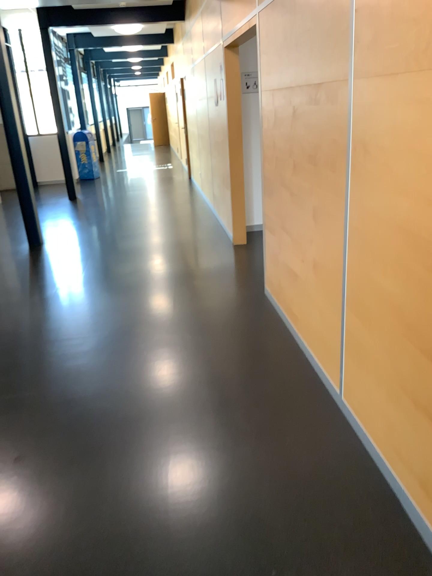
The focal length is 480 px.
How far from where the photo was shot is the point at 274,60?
2.88 m

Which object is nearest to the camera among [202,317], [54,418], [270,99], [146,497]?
[146,497]

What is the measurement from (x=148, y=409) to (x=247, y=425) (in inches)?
21.9

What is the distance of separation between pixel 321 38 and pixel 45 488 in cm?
231

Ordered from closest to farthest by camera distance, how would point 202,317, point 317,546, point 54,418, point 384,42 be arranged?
point 384,42, point 317,546, point 54,418, point 202,317

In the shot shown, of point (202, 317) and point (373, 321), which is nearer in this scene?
point (373, 321)

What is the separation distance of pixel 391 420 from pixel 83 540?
1256 millimetres

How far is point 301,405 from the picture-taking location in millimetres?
2572

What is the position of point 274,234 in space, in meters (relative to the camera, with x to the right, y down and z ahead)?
(0.40, -0.32, 3.26)

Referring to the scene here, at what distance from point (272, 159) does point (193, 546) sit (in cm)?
225

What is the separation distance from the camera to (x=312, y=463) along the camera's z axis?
215cm

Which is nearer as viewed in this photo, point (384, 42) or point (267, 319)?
point (384, 42)

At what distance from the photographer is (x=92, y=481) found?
6.97 ft

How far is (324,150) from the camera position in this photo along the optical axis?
2.28 meters

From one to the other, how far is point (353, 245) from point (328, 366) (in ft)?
2.59

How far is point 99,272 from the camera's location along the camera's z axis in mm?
4875

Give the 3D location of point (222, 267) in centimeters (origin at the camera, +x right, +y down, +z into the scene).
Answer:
(8, -14, 485)

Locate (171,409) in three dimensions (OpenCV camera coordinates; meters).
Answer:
(-0.24, 0.69, 2.60)

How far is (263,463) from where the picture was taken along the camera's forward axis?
2.16 metres

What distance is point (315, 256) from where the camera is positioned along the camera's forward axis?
260cm

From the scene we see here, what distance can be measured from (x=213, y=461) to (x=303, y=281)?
117cm

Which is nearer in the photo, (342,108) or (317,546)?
(317,546)

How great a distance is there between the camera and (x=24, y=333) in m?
3.69
